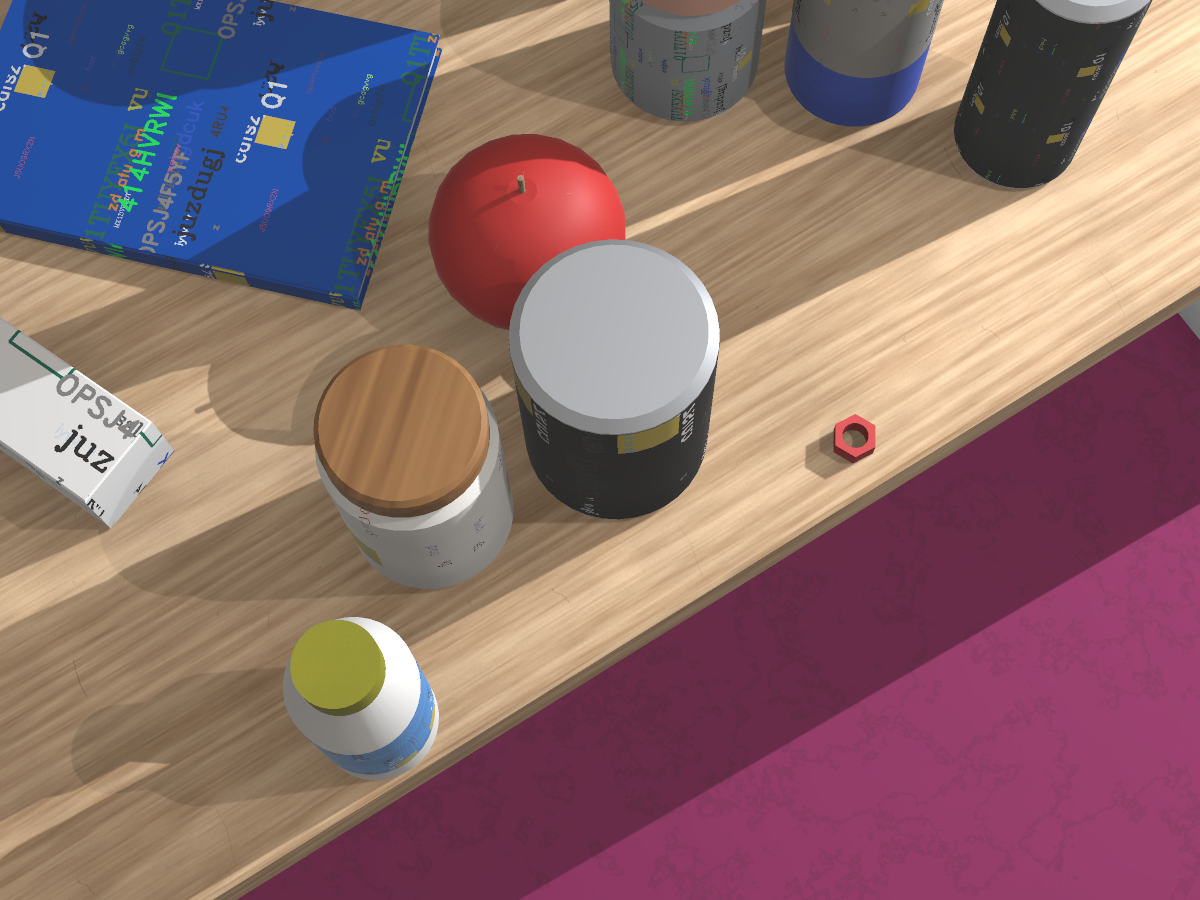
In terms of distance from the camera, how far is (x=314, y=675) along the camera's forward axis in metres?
0.564

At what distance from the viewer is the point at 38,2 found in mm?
757

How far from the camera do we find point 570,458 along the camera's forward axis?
62.3 cm

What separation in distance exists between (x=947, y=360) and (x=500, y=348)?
18.6 cm

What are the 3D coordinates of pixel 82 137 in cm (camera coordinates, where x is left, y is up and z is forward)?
(22.3, 13.4, 73.5)

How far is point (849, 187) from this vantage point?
0.734 m

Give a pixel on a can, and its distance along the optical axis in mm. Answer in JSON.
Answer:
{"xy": [615, 376], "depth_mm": 589}

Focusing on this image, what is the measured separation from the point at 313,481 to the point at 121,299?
0.388ft

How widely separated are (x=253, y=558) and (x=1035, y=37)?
362mm

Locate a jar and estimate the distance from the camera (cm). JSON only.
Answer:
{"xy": [415, 465], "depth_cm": 58.2}

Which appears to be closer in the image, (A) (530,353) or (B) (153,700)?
(A) (530,353)

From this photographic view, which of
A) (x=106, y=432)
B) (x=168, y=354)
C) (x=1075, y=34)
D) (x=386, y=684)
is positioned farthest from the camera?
(x=168, y=354)

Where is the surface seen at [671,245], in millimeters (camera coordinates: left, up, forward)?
(-30, 87, 726)

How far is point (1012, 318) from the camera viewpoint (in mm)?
713

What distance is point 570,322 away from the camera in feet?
1.955

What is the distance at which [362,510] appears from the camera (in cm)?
59.5

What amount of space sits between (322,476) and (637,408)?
0.114 meters

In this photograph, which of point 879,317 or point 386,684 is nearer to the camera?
point 386,684

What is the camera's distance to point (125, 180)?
28.65 inches
